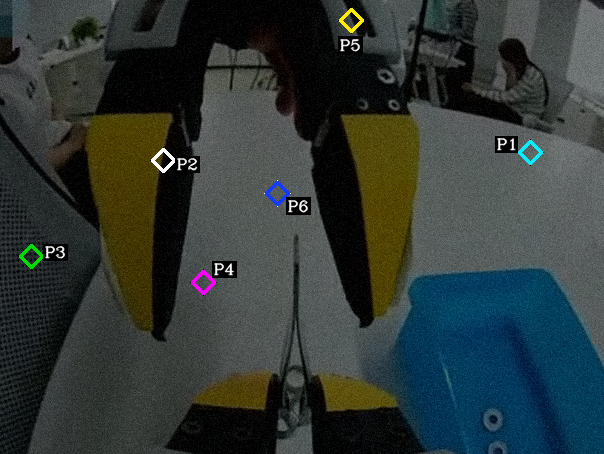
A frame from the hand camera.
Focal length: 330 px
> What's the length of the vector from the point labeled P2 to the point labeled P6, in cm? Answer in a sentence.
My estimate is 26.9 cm.
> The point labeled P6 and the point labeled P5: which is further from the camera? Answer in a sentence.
The point labeled P6 is more distant.
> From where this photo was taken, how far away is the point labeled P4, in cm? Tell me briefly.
About 23.3 cm.
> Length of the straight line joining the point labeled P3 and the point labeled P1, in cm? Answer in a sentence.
It's about 77.5 cm.
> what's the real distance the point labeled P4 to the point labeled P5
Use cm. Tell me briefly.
Roughly 20.3 cm.
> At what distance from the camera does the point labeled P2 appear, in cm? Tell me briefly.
Approximately 6.7 cm.
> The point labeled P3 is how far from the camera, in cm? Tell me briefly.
18.3 cm from the camera.
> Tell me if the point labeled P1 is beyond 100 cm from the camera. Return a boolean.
False
